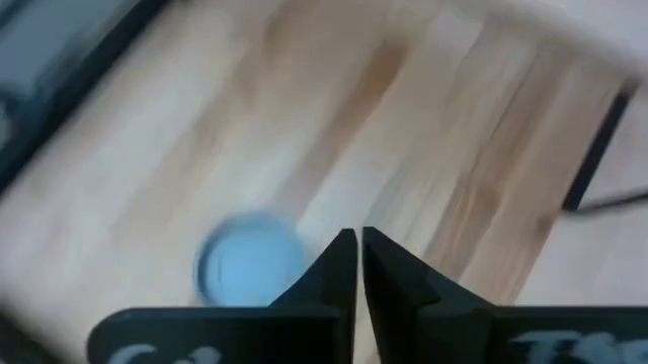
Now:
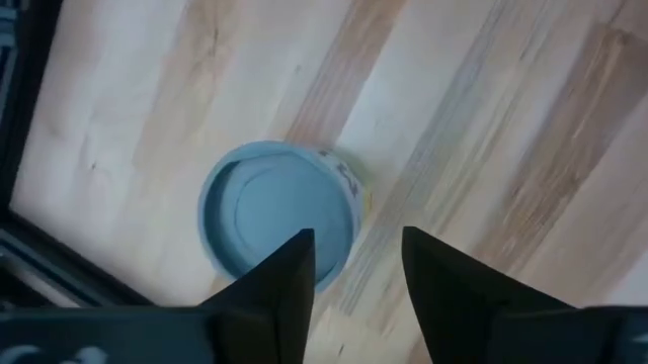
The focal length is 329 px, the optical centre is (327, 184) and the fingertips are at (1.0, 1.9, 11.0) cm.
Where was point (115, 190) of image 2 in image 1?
[80, 251]
